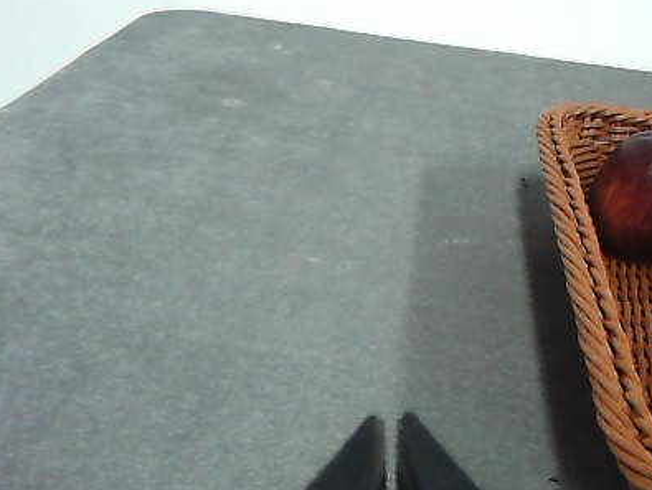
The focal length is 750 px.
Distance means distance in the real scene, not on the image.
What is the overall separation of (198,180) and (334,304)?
0.139 meters

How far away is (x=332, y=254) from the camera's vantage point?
38.1cm

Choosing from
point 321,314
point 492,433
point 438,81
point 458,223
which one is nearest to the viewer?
point 492,433

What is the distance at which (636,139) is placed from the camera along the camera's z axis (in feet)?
1.202

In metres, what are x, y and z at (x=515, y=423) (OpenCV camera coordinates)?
(0.074, 0.069, 0.285)

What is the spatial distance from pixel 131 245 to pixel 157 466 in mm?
144

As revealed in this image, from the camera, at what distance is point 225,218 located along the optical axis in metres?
0.406

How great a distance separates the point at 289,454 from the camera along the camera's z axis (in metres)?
0.266

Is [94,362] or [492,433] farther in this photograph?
[94,362]

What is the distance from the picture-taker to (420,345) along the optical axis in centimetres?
32.3

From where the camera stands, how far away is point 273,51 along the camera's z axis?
0.654 meters

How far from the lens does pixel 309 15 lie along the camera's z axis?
2.344 feet

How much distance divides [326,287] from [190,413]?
9.9 centimetres

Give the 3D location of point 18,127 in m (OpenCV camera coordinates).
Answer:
(-0.189, -0.072, 0.486)

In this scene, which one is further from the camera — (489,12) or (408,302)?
(489,12)

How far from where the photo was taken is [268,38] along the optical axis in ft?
2.248

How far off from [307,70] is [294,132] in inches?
5.20

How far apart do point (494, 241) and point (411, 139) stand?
137 millimetres

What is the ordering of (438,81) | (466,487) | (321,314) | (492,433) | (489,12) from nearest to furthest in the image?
1. (466,487)
2. (492,433)
3. (321,314)
4. (438,81)
5. (489,12)

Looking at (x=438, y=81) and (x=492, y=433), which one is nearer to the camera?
(x=492, y=433)

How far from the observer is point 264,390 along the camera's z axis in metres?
0.295

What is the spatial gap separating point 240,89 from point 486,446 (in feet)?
1.221

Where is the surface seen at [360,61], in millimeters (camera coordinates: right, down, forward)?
(30, -158, 649)
